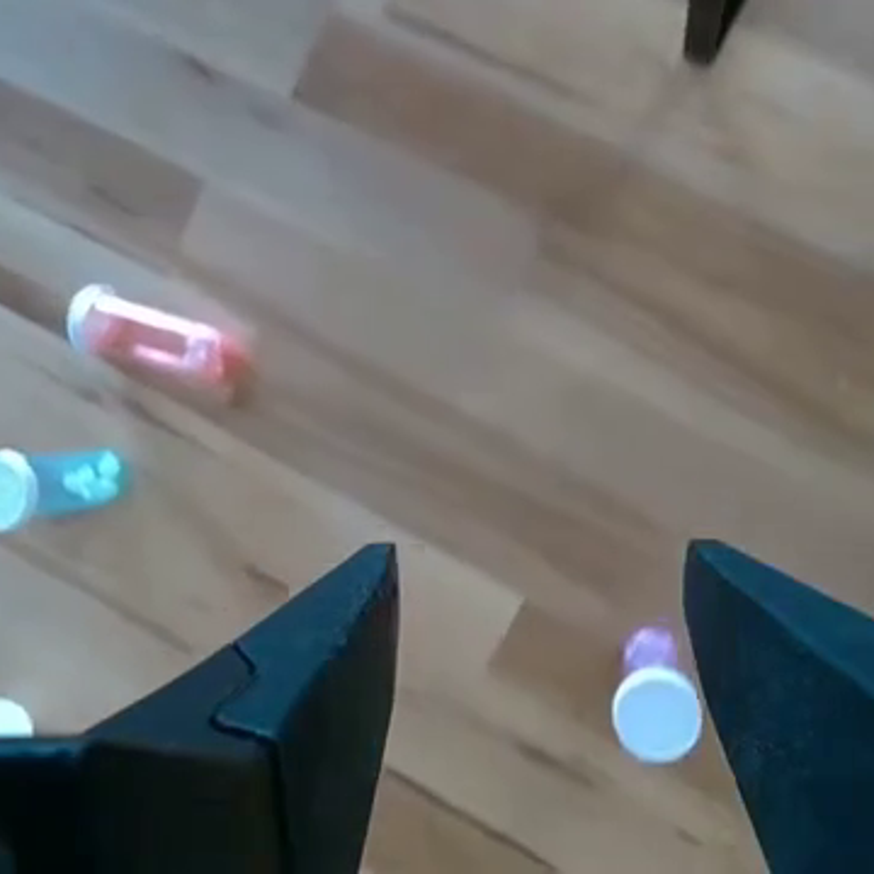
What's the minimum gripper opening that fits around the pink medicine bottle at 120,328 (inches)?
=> ~1 inch
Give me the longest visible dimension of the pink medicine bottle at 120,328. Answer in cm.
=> ~7 centimeters
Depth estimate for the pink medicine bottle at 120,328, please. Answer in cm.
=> ~32 centimeters
